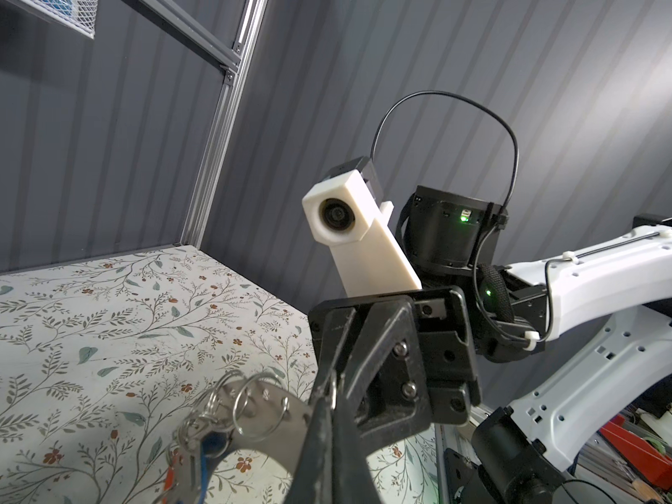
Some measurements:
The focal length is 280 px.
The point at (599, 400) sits 31.7 cm from the camera.
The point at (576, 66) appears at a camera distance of 53.8 cm.
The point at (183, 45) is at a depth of 56.2 cm.
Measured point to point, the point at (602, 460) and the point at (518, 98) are 79.4 cm apart.
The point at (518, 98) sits 56.7 cm from the camera.
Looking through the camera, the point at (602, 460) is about 67.7 cm away.
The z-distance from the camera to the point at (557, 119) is 55.6 cm.
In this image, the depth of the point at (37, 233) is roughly 46.8 cm.
